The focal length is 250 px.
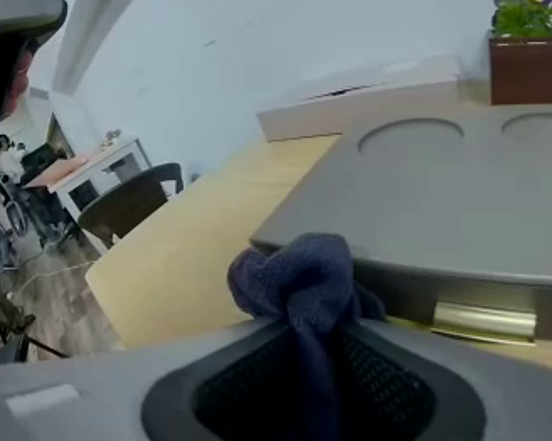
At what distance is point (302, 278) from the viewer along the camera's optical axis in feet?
0.348

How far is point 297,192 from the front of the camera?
0.537 ft

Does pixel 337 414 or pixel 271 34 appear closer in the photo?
pixel 337 414

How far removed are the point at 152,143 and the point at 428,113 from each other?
1529 mm

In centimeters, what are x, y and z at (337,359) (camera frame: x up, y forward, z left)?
(-5.9, 9.9, -2.4)

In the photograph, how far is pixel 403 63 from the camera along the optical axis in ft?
1.182

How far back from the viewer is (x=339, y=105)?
32.6 centimetres

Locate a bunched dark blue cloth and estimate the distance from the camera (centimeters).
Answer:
[293, 278], 10.6 centimeters

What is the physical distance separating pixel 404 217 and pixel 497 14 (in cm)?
35.3

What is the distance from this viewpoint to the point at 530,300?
6.4 cm

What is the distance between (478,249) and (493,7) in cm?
50.9

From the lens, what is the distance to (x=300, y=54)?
0.555 meters

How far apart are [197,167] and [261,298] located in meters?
1.217

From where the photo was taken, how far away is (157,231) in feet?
1.065

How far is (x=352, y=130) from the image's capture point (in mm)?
215

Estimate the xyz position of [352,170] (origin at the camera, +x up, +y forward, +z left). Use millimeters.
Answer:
(33, 160, -50)

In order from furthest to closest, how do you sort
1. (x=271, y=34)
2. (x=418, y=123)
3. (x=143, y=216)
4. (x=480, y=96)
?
(x=143, y=216) → (x=271, y=34) → (x=480, y=96) → (x=418, y=123)

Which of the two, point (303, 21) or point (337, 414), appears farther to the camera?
point (303, 21)
